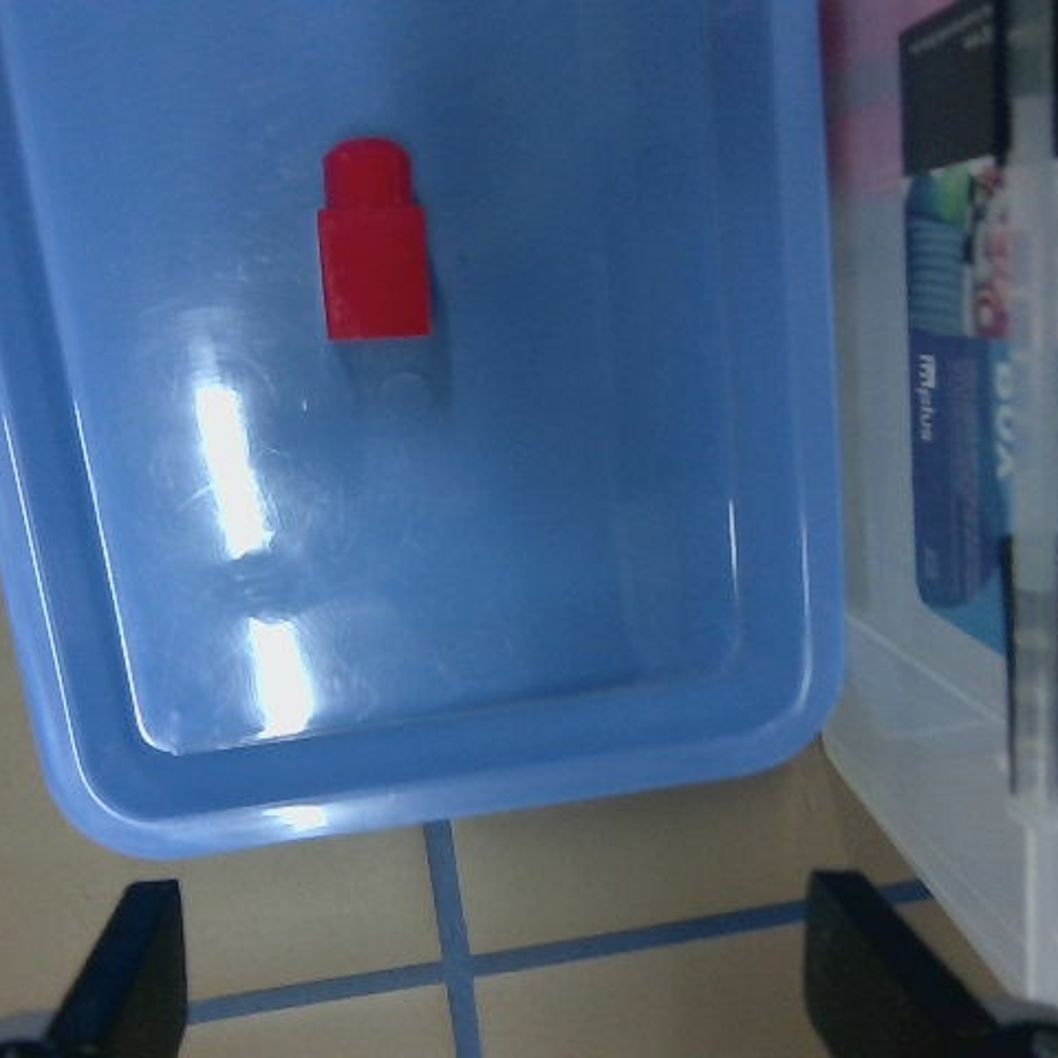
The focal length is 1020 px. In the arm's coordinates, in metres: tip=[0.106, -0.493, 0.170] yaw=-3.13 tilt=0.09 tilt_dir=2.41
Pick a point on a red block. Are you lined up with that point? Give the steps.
Red block: pixel (371, 219)
Spot straight below the gripper: (412, 604)
Error right in the image: about -0.011 m
Error up in the image: about 0.123 m
Image right, in the arm's axes = (cos(yaw), sin(yaw)) = (cos(-3.13), sin(-3.13)) = (-1.000, -0.012)
Image up, in the arm's axes = (-sin(yaw), cos(yaw)) = (0.012, -1.000)
Move = error right * image right + error up * image up = -0.011 * (-1.000, -0.012) + 0.123 * (0.012, -1.000) = (0.012, -0.123) m
New position = tip + move = (0.106, -0.493) + (0.012, -0.123) = (0.118, -0.616) m
Distance to move = sqrt(0.012^2 + (-0.123)^2) = 0.124 m
Lined up (within 0.02 m)? 0.124 >= 0.02, so no
